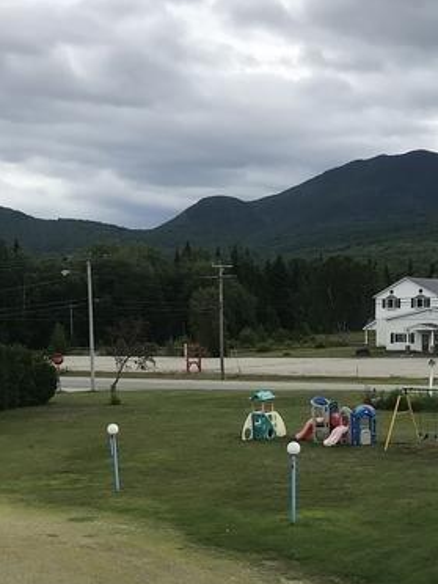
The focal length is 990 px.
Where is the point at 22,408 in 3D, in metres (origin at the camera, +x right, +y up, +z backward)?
(-8.30, -4.97, -41.89)

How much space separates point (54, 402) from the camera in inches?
1749

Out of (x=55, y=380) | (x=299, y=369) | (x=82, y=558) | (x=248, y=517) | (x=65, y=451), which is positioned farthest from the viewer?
(x=299, y=369)

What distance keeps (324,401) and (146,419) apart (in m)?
8.14

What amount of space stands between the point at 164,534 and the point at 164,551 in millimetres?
1499

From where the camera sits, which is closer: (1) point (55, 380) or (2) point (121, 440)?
(2) point (121, 440)

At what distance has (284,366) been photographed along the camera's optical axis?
65.6 m

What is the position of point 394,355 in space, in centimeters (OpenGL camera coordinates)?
(1323, -481, -7423)

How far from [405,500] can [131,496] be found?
6254mm

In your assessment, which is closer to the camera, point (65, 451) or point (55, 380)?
point (65, 451)

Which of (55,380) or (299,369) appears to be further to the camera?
(299,369)

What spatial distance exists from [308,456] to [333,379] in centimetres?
2863

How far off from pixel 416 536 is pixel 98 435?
17610 millimetres

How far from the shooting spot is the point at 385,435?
93.8 ft

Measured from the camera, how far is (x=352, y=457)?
2487cm

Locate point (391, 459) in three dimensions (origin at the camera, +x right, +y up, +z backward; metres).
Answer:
(4.34, -4.18, -24.39)

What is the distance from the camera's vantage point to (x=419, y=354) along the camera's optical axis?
73.9m

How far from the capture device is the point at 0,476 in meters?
25.9

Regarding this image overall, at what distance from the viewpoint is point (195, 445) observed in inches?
1122

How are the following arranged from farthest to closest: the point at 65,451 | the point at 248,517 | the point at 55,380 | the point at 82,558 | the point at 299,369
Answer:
the point at 299,369 → the point at 55,380 → the point at 65,451 → the point at 248,517 → the point at 82,558

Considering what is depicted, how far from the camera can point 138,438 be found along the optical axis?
100 feet

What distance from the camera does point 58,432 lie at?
3396 centimetres

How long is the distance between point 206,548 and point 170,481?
6887 millimetres
